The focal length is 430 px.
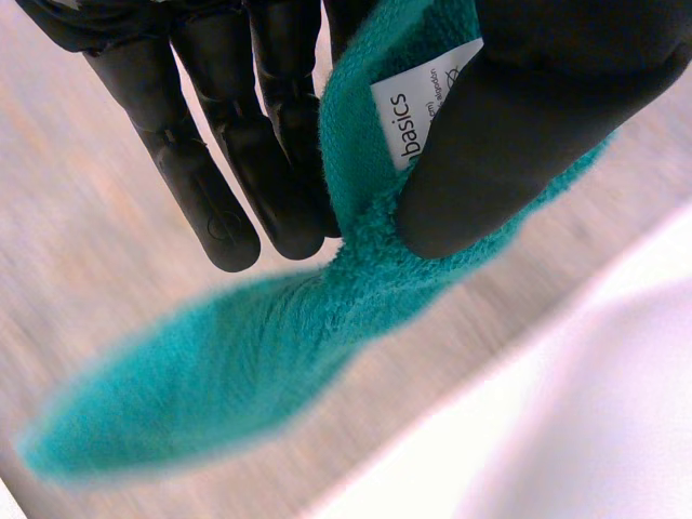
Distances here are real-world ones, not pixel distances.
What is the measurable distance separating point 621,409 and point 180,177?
14.39 inches

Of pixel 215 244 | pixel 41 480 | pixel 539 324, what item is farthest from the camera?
pixel 539 324

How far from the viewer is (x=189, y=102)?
1.822 ft

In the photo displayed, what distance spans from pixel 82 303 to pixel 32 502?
8.92 inches

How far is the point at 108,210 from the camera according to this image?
525 mm

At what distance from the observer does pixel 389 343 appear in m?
0.563

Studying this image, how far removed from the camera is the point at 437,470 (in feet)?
1.384

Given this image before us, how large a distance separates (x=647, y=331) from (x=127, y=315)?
0.570m

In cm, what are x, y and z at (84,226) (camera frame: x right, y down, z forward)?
(-32.3, -4.5, 51.9)

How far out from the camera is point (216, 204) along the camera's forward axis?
0.126 metres

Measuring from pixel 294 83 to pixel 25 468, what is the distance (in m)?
0.567

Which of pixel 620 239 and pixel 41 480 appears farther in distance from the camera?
pixel 620 239

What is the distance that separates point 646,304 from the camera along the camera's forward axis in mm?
459

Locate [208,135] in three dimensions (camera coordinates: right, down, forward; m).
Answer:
(-0.182, -0.167, 0.555)

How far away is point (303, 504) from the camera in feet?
1.711

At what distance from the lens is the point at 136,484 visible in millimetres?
495

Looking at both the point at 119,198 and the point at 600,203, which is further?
the point at 600,203

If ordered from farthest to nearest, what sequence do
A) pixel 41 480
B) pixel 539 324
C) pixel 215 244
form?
pixel 539 324 → pixel 41 480 → pixel 215 244

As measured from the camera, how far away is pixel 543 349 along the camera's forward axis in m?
0.522

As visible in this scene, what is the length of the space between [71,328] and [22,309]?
60mm

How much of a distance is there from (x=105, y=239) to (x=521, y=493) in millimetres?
518

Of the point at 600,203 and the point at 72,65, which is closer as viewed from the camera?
the point at 72,65

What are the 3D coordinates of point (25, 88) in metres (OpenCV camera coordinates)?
(-0.402, -0.219, 0.526)
